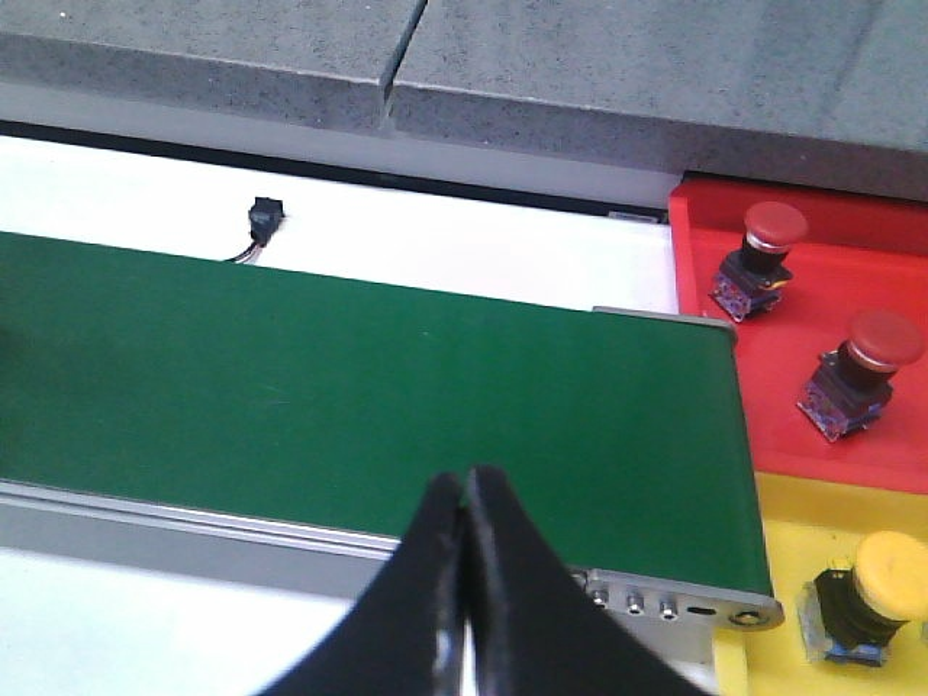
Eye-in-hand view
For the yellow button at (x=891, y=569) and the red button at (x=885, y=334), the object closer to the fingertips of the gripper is the yellow button.
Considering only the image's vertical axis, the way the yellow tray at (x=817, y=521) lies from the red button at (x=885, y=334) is down.
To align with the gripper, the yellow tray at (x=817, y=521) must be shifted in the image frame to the left.
